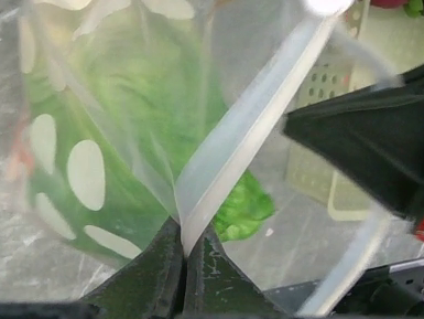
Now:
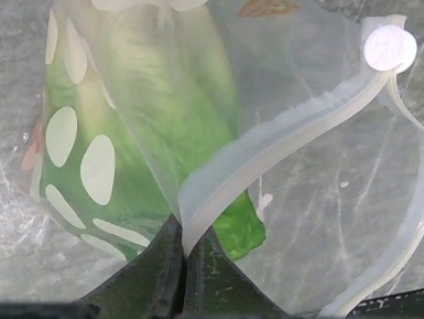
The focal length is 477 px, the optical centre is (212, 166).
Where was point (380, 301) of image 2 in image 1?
hidden
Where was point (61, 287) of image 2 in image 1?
out of view
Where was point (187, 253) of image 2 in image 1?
on the gripper
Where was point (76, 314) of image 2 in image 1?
on the gripper
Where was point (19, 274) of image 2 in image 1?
out of view
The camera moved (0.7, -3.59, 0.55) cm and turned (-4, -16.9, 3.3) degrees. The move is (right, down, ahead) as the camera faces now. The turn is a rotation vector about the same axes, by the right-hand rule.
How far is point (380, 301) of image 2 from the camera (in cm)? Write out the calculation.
In image 1: hidden, so can't triangulate
Estimated depth ≈ 50.7 cm
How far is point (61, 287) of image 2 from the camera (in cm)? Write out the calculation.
In image 1: out of view, so can't triangulate
Estimated depth ≈ 41.6 cm
